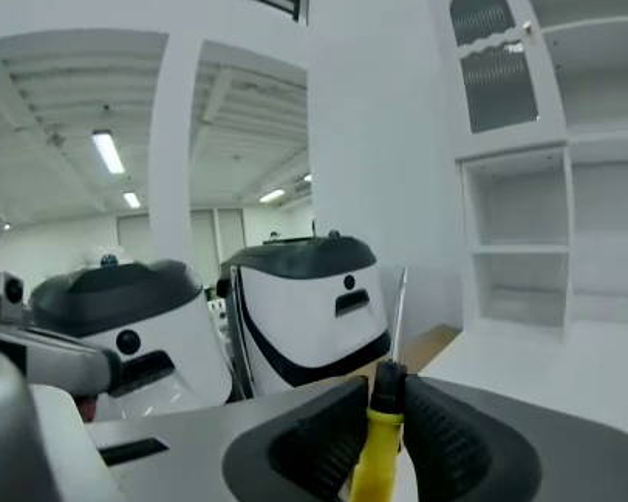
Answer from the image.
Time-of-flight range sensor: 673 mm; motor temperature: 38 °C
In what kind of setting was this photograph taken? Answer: An indoor room with white walls
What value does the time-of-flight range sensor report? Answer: 673 mm
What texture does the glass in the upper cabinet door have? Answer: Ribbed or rippled
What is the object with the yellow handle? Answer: A screwdriver
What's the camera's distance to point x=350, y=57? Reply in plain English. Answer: The depth is 1.29 metres.
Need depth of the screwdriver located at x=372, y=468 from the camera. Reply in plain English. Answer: Close to 0.09 metres.
